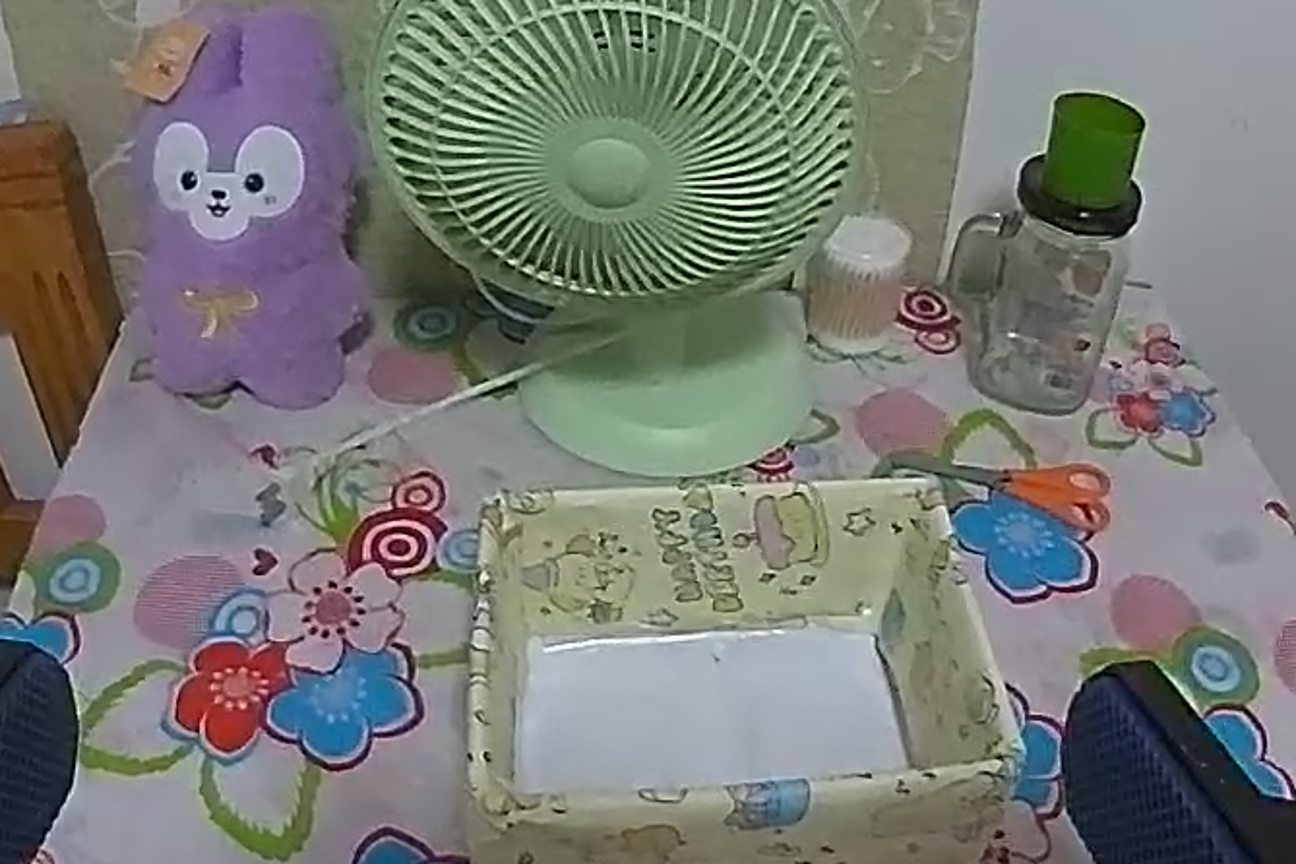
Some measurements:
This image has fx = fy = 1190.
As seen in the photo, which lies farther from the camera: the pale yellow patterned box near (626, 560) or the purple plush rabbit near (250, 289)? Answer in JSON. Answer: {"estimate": "purple plush rabbit"}
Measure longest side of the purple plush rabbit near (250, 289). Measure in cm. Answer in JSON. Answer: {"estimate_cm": 22.1}
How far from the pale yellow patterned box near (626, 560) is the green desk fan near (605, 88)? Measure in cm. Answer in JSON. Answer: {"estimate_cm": 20.2}
